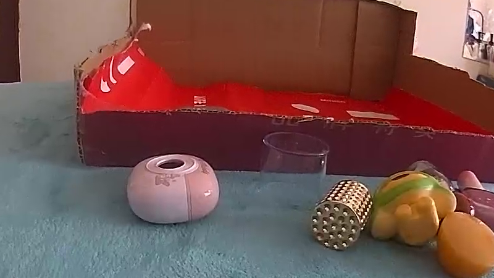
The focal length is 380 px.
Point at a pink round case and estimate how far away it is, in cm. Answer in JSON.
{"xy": [173, 198], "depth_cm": 17.3}
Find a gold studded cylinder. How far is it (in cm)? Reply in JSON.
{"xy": [341, 215], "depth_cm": 16.6}
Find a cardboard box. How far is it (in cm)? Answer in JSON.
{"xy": [194, 143], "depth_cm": 23.2}
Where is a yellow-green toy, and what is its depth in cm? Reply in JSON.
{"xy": [406, 206], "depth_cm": 16.5}
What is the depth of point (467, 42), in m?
1.195
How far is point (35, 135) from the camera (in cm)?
29.2
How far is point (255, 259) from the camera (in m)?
0.162
